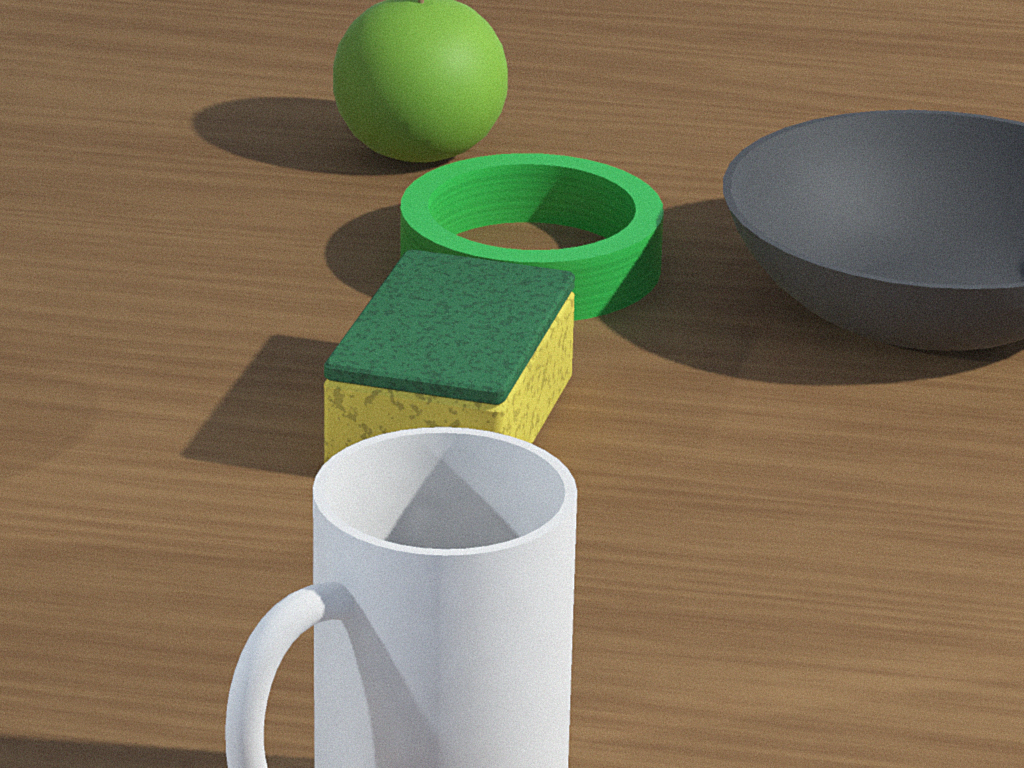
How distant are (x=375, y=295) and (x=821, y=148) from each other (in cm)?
21.5

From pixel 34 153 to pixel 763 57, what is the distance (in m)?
0.31

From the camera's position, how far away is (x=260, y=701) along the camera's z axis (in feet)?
3.00

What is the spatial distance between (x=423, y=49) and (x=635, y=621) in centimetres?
34.1

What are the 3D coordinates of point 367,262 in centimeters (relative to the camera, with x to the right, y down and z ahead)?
(-5.3, -4.5, 131.6)

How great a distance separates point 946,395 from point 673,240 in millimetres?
151

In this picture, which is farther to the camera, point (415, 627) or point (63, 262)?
point (63, 262)

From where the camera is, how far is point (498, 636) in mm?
922

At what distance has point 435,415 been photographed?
45.26 inches

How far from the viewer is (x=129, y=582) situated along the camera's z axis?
1.11m

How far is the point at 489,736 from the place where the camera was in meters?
0.94

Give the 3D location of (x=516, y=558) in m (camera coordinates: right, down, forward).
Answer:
(0.001, 0.045, 0.914)

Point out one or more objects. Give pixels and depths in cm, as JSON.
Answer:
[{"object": "sponge", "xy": [452, 351], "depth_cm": 116.3}]

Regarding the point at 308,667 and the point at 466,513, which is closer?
the point at 466,513

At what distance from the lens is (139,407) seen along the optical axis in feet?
3.97

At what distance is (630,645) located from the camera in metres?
1.08

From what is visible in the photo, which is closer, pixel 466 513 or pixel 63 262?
pixel 466 513

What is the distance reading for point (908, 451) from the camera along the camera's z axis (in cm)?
119.4
